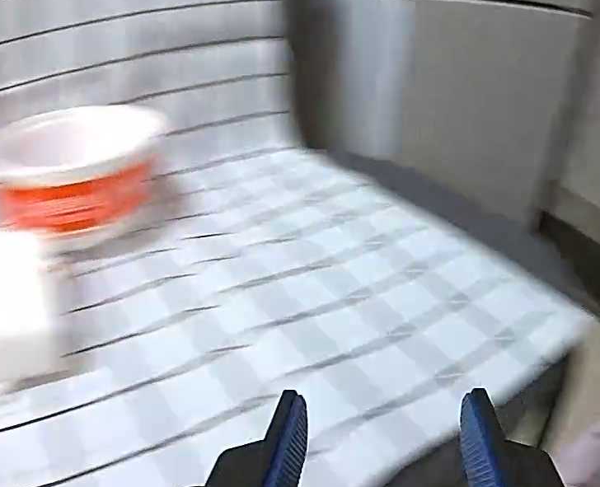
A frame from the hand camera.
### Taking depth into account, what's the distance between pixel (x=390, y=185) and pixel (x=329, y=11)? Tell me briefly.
distance from pixel (x=390, y=185) to pixel (x=329, y=11) is roughly 33.4 cm

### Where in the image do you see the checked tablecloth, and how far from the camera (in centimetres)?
(x=344, y=287), 30.8 cm

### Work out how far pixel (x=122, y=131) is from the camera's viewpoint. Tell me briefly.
Looking through the camera, pixel (x=122, y=131) is about 38.1 cm away.

